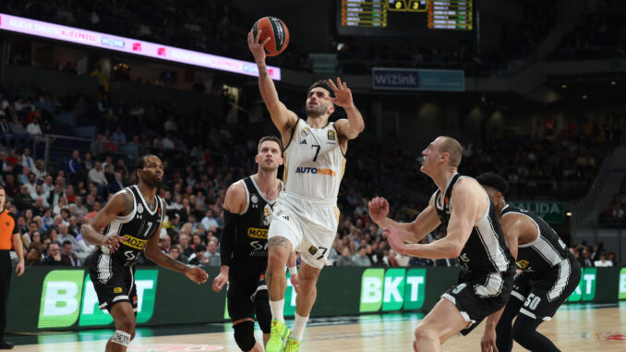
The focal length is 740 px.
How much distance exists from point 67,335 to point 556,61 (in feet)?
92.2

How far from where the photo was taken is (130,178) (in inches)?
727

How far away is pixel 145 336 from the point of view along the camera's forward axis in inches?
445

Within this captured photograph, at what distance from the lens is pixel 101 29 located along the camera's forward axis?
2248 cm

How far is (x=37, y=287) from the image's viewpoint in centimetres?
1123

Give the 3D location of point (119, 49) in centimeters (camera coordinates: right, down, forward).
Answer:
(-598, -391, 2280)

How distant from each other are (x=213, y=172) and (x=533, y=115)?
2237 cm

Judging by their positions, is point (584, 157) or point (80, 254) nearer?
point (80, 254)

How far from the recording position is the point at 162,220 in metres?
6.96

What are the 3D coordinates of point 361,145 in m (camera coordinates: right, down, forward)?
(2.10, -1.32, 32.00)

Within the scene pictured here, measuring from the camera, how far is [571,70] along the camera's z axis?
33.3 meters

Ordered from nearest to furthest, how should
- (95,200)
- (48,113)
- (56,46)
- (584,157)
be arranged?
(95,200)
(48,113)
(56,46)
(584,157)

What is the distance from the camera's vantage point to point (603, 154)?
32938mm

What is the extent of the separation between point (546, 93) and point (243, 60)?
54.7 feet

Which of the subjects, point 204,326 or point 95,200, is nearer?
point 204,326

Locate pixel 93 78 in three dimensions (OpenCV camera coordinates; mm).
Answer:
(-7731, -3418, 26000)

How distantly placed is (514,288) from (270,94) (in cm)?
343

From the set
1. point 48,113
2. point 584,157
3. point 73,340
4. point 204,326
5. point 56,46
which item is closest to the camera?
point 73,340

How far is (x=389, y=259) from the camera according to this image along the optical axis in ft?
58.8

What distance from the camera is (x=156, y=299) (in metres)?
12.7

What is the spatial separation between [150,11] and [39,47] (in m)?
4.63

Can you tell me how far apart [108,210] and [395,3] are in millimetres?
21672

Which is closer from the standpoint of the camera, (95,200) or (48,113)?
(95,200)
